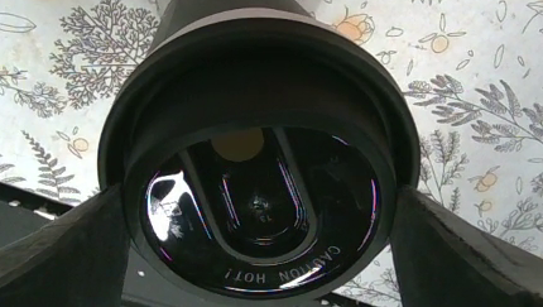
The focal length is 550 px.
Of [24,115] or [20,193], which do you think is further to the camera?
[20,193]

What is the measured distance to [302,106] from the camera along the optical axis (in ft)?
0.404

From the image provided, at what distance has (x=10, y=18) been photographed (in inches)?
9.29

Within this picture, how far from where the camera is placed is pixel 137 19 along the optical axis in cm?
24.5

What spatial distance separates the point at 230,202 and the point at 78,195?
0.173 metres

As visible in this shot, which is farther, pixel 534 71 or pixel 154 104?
pixel 534 71

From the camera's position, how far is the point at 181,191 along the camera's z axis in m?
0.139

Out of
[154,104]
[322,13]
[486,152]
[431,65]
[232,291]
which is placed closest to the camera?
[154,104]

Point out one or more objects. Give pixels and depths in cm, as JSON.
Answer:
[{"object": "glossy black lid", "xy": [260, 187], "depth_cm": 14.3}]

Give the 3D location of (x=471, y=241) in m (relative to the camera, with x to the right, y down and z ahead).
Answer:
(0.037, 0.016, 0.103)

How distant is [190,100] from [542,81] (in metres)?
0.239

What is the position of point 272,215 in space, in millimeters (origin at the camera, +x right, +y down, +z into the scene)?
(0, 16, 147)

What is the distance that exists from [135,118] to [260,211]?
0.041 m

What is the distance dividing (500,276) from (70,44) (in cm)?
21.6

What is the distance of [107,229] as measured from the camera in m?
0.127

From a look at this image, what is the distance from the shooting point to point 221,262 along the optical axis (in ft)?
0.497

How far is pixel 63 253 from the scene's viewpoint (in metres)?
0.100

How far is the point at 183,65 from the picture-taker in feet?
0.435
